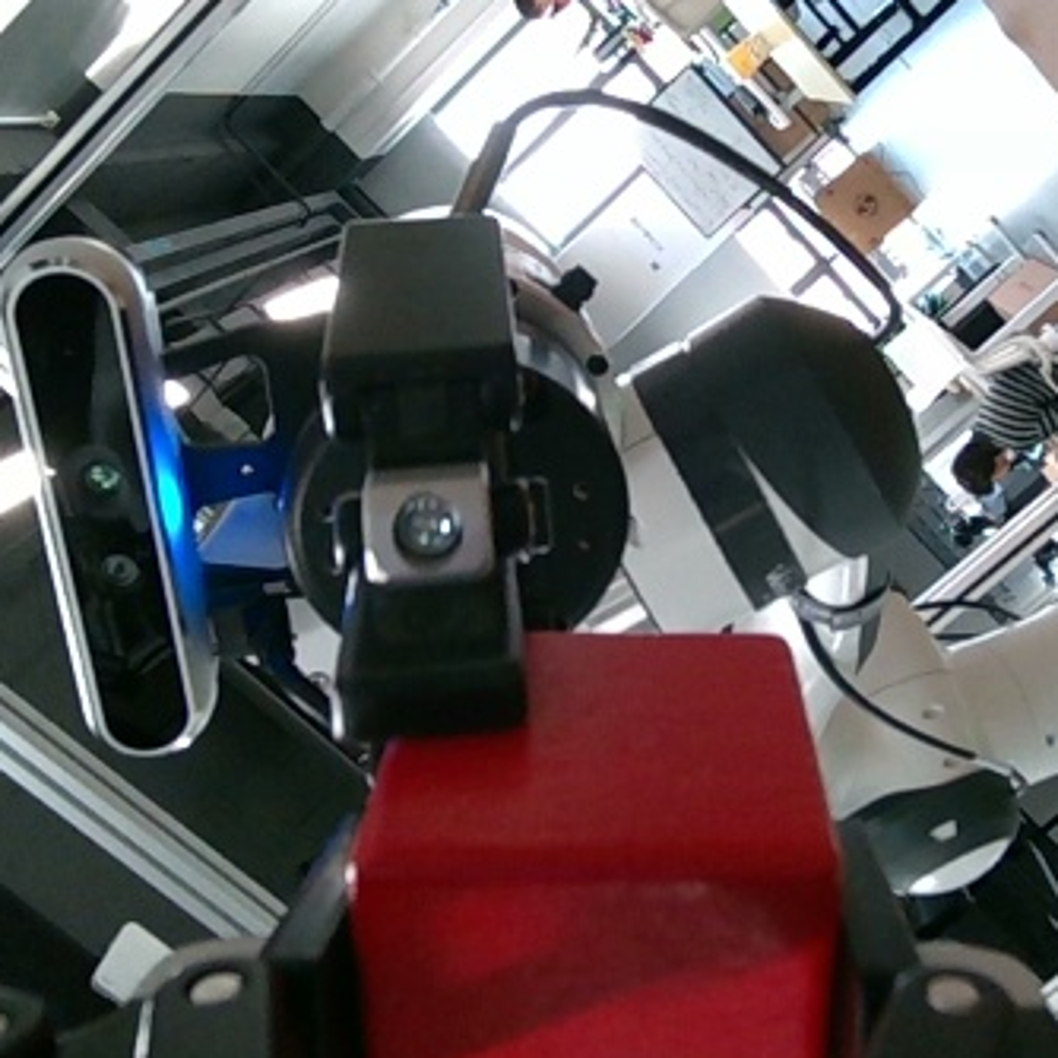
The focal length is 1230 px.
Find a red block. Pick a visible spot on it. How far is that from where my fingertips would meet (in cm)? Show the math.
Where the fingertips would meet: pixel (617, 882), depth: about 16.4 cm
Red block: pixel (597, 891), depth: about 11.3 cm
Ahead = object depth - fingertip depth = 11.3 - 16.4 = -5.1 cm
Right of the fingertips: about 0.1 cm
Down from the fingertips: about -1.8 cm
Total distance = sqrt(ahead^2 + right^2 + down^2) = sqrt((-5.1)^2 + 0.1^2 + (-1.8)^2) = 5.4 cm
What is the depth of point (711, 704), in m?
0.14
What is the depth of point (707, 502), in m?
0.40
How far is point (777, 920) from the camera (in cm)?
11.5
